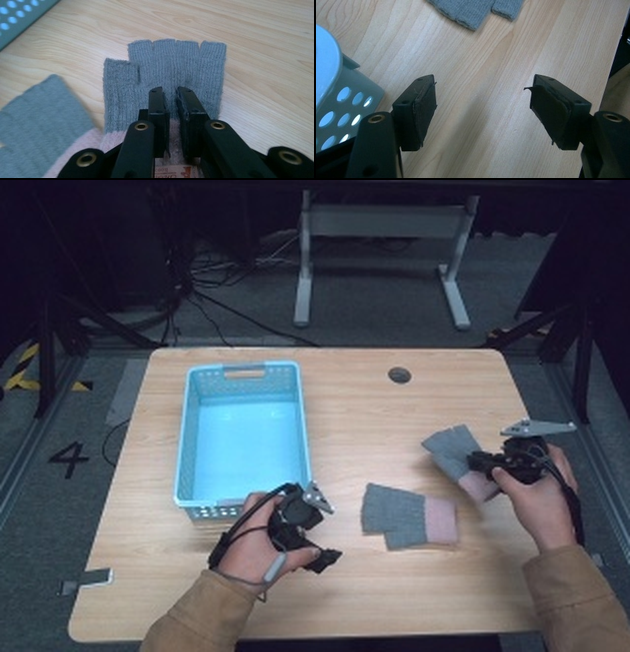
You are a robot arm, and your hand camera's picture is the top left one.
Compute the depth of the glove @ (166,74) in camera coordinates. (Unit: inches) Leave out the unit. 5.6
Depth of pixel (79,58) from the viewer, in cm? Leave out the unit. 22.8
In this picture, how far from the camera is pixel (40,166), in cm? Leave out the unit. 16.1
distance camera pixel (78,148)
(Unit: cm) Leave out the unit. 16.8
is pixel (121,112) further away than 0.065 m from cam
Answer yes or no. yes
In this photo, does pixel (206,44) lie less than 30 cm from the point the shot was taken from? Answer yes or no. yes
